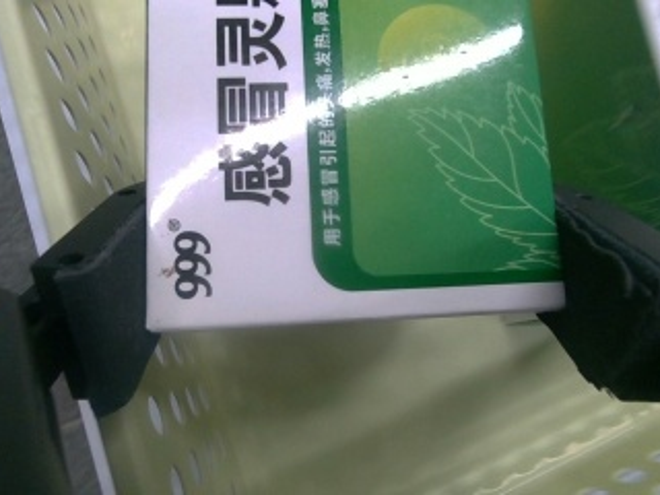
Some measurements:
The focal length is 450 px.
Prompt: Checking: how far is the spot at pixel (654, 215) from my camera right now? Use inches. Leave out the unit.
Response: 4.1

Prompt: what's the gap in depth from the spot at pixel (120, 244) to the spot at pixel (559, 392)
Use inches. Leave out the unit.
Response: 4.2

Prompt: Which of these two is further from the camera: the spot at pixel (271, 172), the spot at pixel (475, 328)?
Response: spot at pixel (475, 328)

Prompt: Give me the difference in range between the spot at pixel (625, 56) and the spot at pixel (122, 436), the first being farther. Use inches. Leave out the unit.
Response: 1.2

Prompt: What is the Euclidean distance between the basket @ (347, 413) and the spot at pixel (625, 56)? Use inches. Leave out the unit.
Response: 5.4

